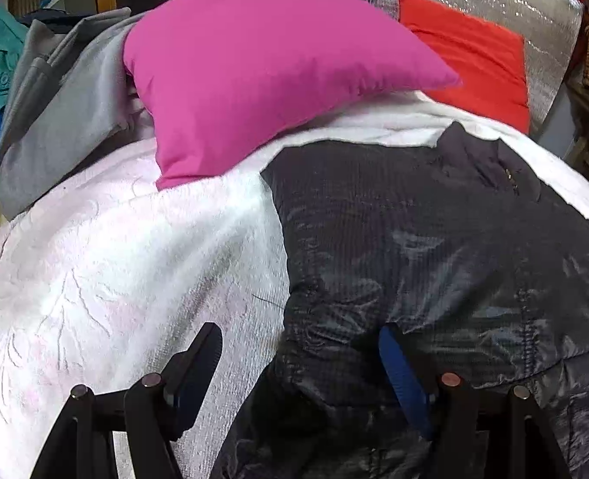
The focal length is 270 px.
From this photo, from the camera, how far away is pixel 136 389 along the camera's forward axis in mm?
65

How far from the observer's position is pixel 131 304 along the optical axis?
0.15 m

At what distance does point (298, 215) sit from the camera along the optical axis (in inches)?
6.35

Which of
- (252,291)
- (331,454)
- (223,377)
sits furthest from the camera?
(252,291)

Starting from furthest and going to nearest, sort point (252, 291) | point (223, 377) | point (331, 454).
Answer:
point (252, 291) > point (223, 377) > point (331, 454)

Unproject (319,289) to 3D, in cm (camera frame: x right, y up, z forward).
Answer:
(1.2, -2.4, 12.8)

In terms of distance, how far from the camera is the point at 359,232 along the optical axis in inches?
5.76

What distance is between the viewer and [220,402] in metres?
0.12

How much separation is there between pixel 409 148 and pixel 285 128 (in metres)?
0.14

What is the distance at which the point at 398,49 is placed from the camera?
0.23 metres

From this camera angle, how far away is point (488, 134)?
350 mm

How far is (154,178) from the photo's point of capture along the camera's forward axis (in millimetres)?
247

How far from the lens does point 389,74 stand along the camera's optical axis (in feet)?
0.77

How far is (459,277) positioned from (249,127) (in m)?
0.20

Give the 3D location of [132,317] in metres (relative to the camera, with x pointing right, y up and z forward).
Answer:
(-0.109, -0.050, 0.149)

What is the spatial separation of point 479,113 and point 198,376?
66.9 cm

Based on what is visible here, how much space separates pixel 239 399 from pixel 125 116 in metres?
0.34

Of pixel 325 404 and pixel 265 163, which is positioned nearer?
pixel 325 404

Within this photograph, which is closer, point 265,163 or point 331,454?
point 331,454

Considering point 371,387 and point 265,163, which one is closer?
point 371,387

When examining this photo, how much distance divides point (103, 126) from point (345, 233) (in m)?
0.31

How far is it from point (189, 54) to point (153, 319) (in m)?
0.25

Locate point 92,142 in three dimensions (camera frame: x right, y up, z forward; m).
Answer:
(-0.252, 0.126, 0.247)
